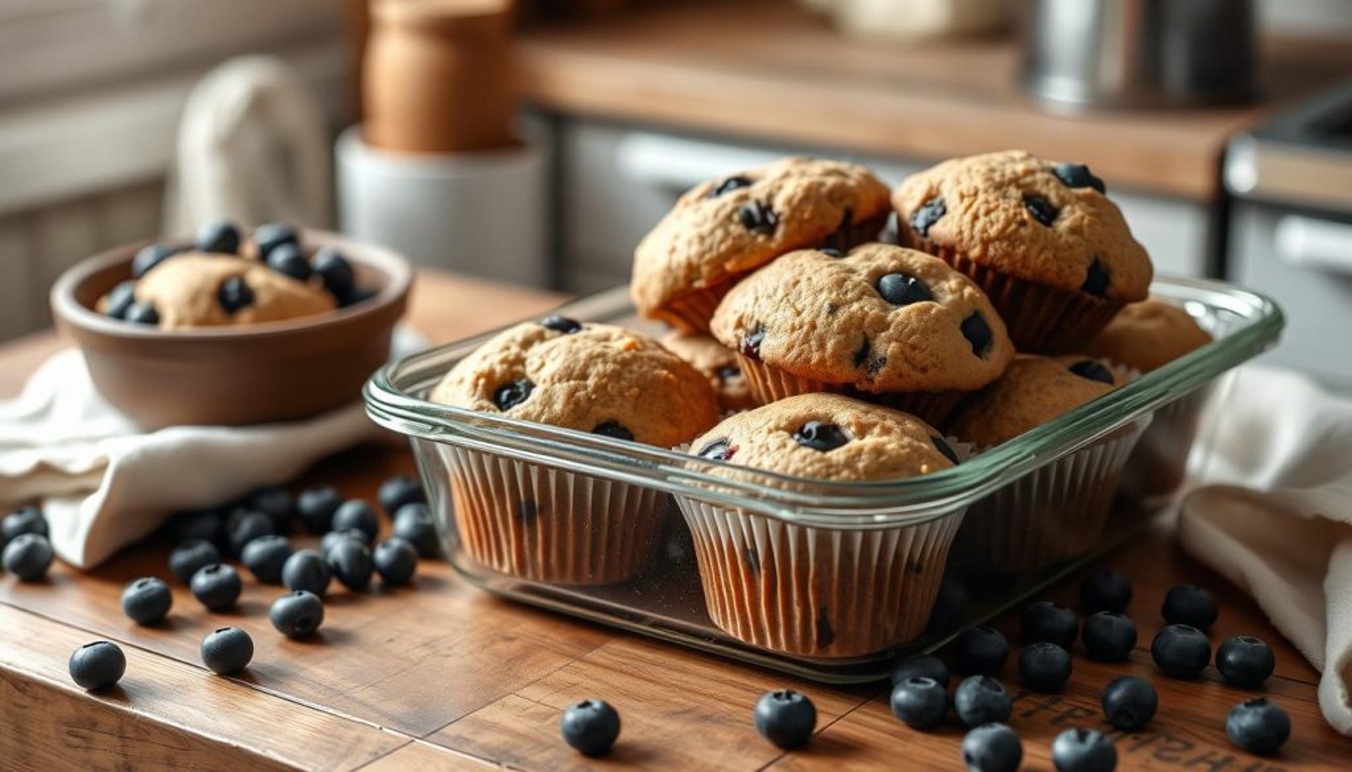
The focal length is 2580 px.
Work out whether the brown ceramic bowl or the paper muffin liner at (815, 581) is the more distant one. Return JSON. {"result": "brown ceramic bowl"}
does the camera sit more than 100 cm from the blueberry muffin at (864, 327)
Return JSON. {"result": false}
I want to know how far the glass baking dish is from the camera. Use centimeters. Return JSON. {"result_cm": 67.1}
